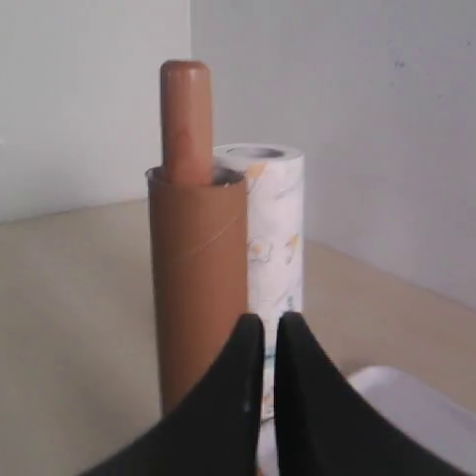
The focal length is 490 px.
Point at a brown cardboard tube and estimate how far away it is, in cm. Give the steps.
Location: (196, 288)
Endpoints: (154, 290), (246, 285)
Size in the image = √((246 − 154)² + (290 − 285)²) = 92 px
True size ≈ 4.7 cm
Depth = focal length × true size / size in the image = 490 × 4.7 / 92 = 25.0 cm
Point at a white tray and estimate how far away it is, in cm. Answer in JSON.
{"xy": [434, 417], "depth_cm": 46.4}
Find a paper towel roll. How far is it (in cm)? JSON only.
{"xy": [275, 239], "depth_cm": 40.0}
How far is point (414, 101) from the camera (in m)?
0.679
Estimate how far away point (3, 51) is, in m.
0.841
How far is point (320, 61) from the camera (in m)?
0.797
